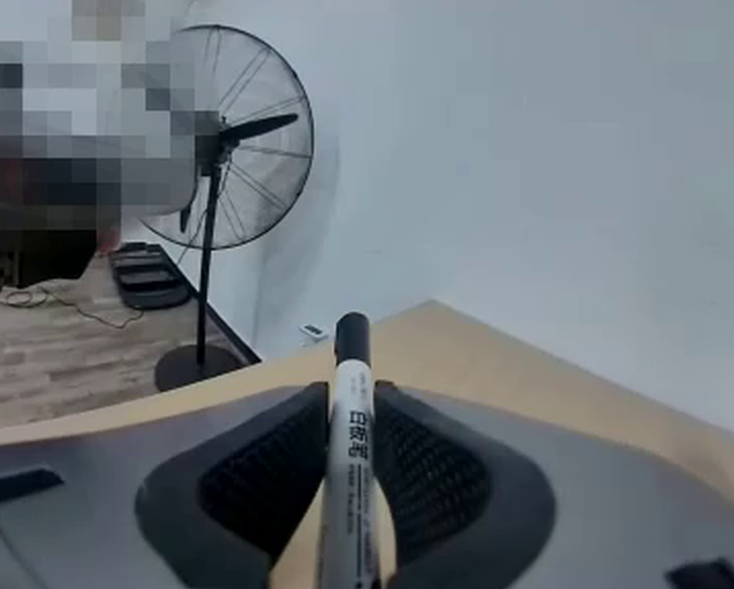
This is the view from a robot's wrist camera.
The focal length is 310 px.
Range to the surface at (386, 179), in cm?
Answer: 82.2 cm.
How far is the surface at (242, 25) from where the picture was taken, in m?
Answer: 1.122 m.
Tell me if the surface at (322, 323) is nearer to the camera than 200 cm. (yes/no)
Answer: Yes.
